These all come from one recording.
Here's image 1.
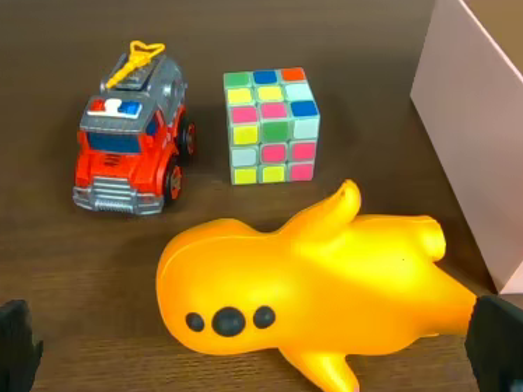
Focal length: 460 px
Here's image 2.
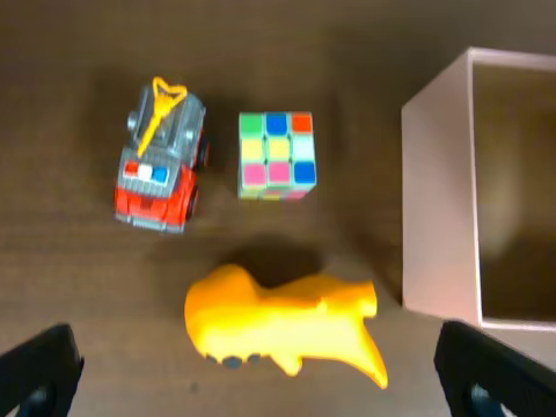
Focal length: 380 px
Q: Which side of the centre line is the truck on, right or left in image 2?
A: left
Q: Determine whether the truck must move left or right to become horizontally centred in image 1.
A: right
